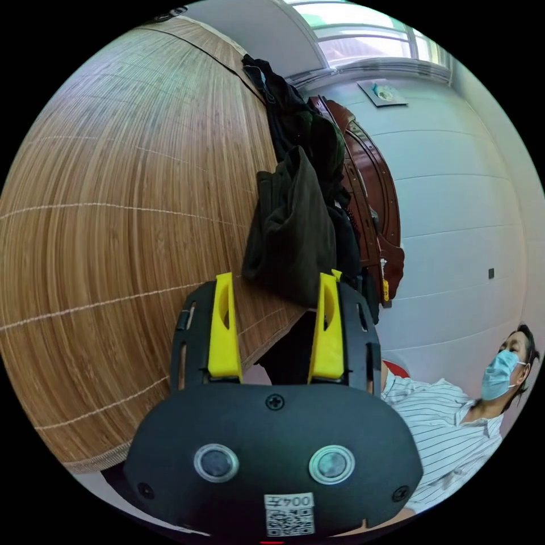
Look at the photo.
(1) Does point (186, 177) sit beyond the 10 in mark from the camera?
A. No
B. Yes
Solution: A
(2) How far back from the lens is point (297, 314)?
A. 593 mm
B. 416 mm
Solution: B
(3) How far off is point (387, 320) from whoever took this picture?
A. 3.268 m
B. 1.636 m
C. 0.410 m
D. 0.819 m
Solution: B
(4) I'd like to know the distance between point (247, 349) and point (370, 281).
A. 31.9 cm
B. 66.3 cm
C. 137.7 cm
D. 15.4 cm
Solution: C
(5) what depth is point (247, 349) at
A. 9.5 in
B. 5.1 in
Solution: A
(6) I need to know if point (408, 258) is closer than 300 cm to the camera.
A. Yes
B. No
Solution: A
